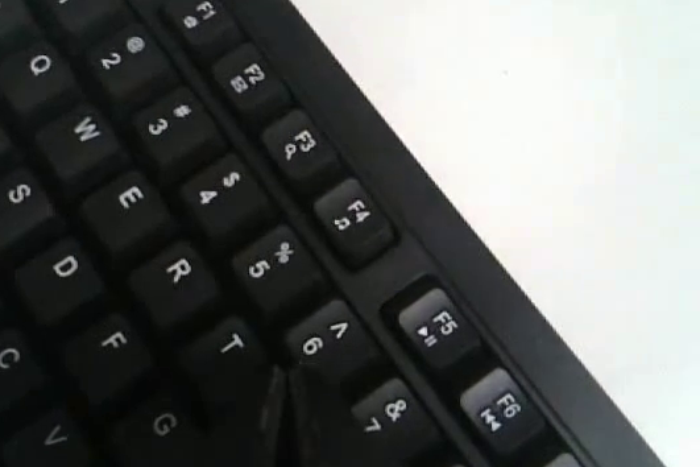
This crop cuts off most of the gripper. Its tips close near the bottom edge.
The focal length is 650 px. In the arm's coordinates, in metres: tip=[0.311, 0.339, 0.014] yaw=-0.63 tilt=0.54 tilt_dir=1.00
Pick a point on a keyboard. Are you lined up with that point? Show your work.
Keyboard: at (136, 198)
Where the gripper would land: (285, 442)
Gap right in the image ≈ -0.032 m
Gap up in the image ≈ 0.049 m
Image right, in the arm's axes = (cos(yaw), sin(yaw)) = (cos(-0.63), sin(-0.63)) = (0.808, -0.589)
Image up, in the arm's axes = (-sin(yaw), cos(yaw)) = (0.589, 0.808)
Move = gap right * image right + gap up * image up = -0.032 * (0.808, -0.589) + 0.049 * (0.589, 0.808) = (0.003, 0.058) m
Target = tip + move = (0.311, 0.339) + (0.003, 0.058) = (0.314, 0.397) m
Distance to move = sqrt(0.003^2 + 0.058^2) = 0.058 m
Lined up (within 0.02 m)? 0.058 >= 0.02, so no
